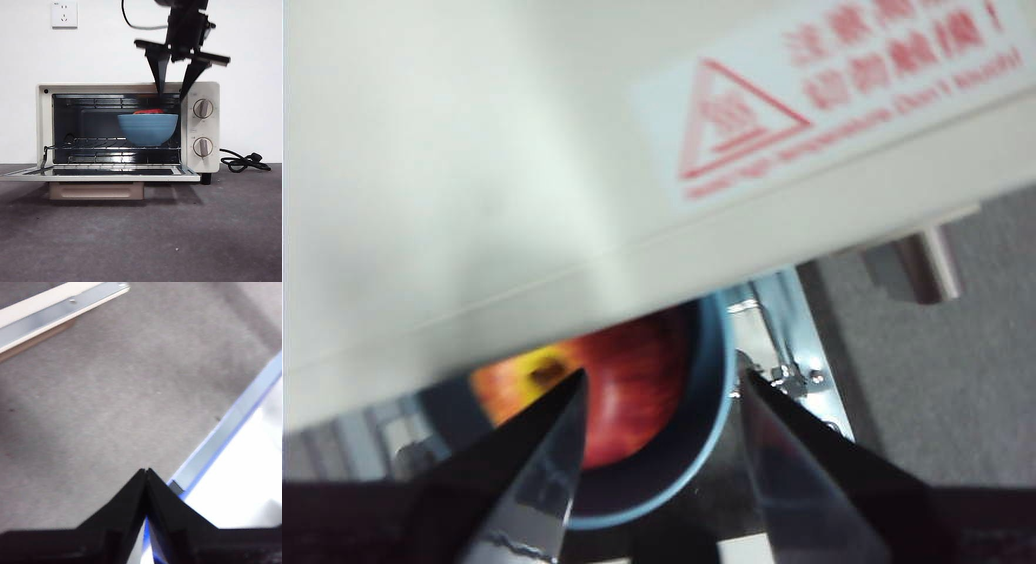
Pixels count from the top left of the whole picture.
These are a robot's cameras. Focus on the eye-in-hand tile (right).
Depth-wise, of the apple at 624,388 and the surface at 785,221, the nearer is the surface at 785,221.
Going straight from the surface at 749,31 to the apple at 624,388 covers 0.110 m.
Checking the surface at 533,176 against the surface at 1008,296, the farther from the camera turns out to be the surface at 1008,296.
Along the camera's viewing axis, the surface at 724,48 is 0.087 m out.
The distance from the camera to the surface at 338,275 is 0.114 m.
